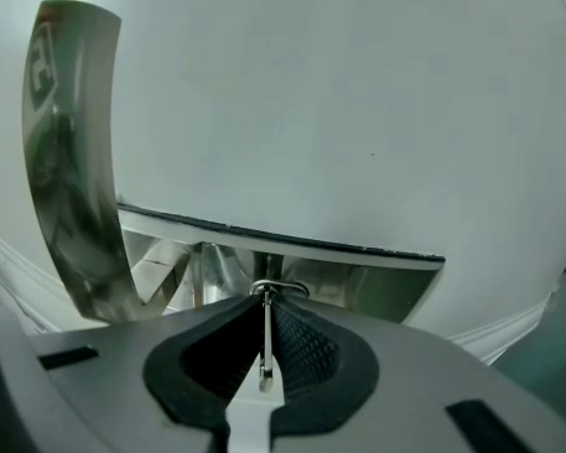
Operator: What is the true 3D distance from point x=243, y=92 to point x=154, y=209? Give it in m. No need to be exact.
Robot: 0.09m
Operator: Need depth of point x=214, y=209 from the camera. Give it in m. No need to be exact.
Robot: 0.10m
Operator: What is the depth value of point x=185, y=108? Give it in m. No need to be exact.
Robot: 0.08m
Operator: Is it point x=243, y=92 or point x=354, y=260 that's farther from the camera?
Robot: point x=354, y=260
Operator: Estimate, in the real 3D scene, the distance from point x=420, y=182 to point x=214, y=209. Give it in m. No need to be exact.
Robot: 0.12m
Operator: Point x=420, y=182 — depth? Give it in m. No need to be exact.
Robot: 0.09m
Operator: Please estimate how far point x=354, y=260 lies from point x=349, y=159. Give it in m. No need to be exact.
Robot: 0.06m
